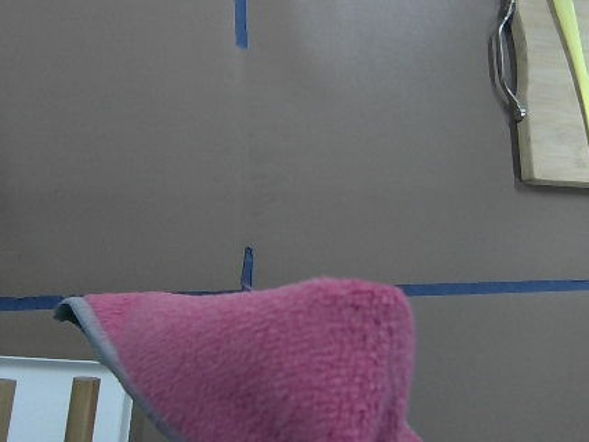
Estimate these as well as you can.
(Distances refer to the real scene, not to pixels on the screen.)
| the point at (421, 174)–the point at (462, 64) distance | 0.117 m |
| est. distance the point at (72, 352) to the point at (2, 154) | 0.155 m |
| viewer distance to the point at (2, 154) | 0.472 m |
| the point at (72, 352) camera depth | 0.466 m |
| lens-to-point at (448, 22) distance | 0.589 m |
